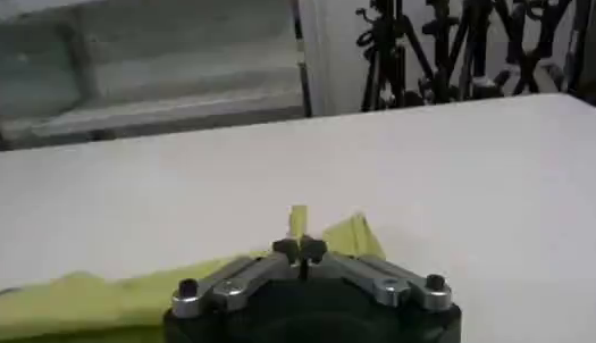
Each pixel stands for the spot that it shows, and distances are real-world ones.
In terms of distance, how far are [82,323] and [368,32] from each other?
124.4 cm

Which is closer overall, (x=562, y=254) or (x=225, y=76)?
(x=562, y=254)

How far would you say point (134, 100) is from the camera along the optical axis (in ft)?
4.23

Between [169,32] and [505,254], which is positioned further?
[169,32]

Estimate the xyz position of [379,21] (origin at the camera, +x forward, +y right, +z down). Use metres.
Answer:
(1.071, 0.233, -0.429)

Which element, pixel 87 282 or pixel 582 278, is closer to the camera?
pixel 582 278

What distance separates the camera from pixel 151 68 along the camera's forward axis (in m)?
1.45

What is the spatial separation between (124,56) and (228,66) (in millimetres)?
416

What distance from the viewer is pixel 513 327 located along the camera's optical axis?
212 millimetres

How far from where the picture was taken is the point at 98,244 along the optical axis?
1.161 feet

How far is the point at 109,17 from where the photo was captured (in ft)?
4.54

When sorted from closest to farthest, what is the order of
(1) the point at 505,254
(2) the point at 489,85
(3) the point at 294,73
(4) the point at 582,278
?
(4) the point at 582,278
(1) the point at 505,254
(2) the point at 489,85
(3) the point at 294,73

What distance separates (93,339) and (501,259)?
0.922ft

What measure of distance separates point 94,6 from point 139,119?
1.934 feet

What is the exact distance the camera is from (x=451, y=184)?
364 mm

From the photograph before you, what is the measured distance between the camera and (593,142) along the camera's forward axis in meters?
0.40

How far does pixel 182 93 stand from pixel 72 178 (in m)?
0.78

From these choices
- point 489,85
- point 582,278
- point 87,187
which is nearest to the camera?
point 582,278

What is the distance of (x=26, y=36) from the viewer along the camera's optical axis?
48.02 inches

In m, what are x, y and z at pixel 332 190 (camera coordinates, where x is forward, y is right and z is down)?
(0.388, 0.035, 0.019)

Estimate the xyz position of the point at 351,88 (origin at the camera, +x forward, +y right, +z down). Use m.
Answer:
(1.491, 0.210, -0.330)

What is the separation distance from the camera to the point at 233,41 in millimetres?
1378

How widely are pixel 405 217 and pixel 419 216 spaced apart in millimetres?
11
